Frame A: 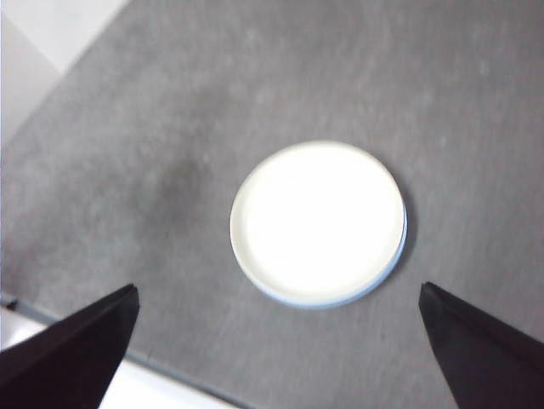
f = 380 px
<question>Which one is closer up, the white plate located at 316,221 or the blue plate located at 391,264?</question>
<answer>blue plate</answer>
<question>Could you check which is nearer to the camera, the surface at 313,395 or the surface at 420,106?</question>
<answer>surface at 313,395</answer>
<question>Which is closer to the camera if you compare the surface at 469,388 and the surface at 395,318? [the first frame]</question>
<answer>surface at 469,388</answer>
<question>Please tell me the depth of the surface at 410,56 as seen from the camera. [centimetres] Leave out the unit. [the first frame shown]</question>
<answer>56.8</answer>
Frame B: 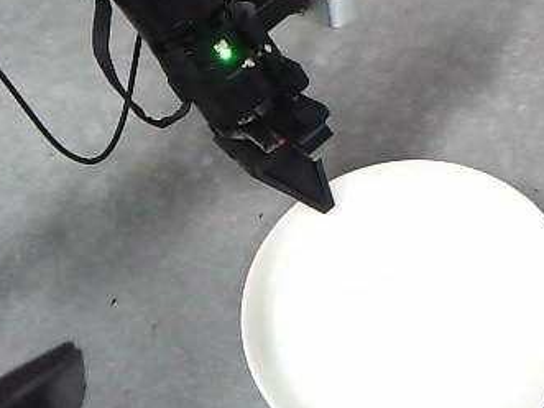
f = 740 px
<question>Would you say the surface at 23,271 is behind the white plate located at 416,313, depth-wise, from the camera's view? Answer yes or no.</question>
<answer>yes</answer>
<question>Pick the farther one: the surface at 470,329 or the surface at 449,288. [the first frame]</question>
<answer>surface at 449,288</answer>
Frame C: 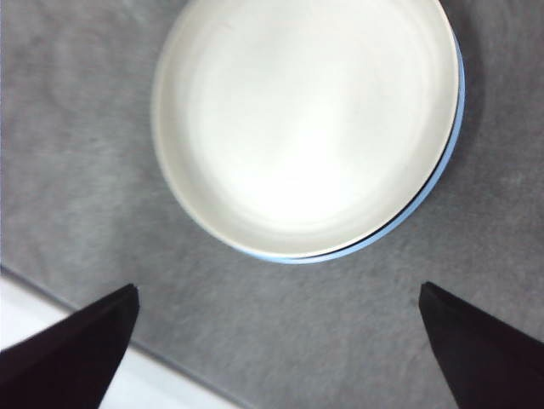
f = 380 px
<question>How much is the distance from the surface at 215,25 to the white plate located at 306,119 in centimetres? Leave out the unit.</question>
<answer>10.1</answer>
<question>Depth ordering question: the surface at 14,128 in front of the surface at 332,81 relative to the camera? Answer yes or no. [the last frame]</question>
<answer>no</answer>
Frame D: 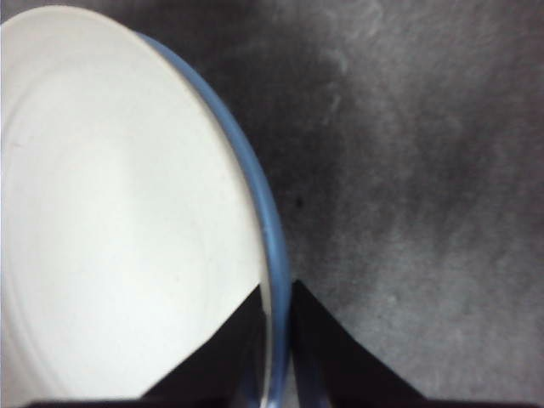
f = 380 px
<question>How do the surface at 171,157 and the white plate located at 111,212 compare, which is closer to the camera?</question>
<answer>surface at 171,157</answer>
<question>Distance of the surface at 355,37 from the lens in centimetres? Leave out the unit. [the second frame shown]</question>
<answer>65.1</answer>
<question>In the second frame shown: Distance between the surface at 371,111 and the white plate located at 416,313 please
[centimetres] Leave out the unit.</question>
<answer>18.9</answer>
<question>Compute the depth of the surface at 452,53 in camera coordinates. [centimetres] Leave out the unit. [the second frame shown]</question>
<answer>60.5</answer>
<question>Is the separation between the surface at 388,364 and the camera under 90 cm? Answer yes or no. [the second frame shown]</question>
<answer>yes</answer>
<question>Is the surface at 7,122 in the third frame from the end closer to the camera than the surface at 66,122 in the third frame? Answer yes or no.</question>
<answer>no</answer>
